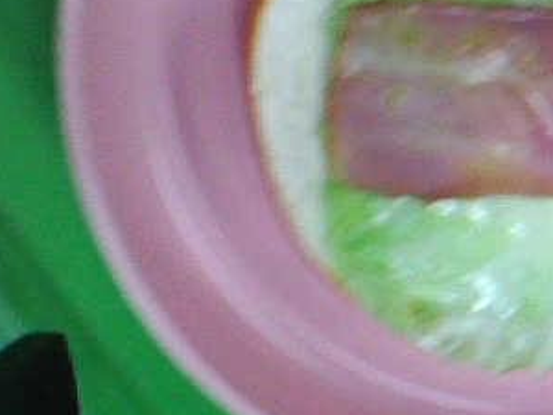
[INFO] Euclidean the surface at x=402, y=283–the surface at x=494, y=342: 3 cm
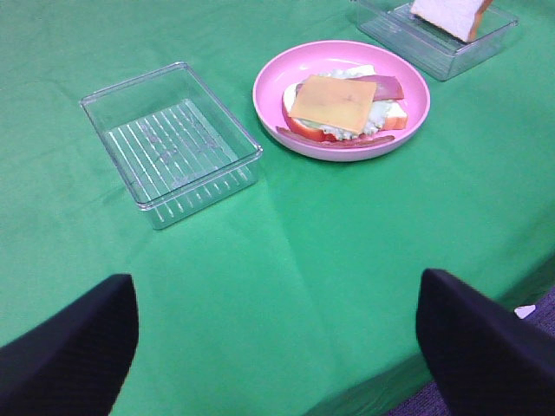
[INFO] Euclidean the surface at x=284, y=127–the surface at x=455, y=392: 43 cm
